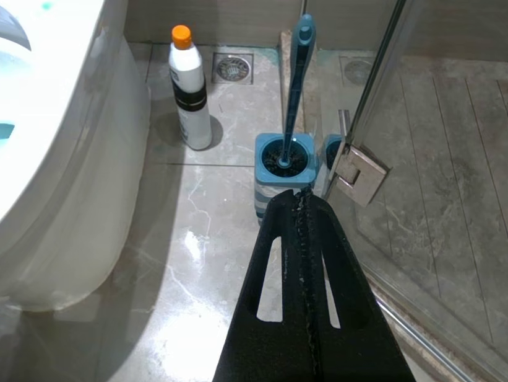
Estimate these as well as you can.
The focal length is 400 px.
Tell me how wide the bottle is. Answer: Approximately 5.6 cm.
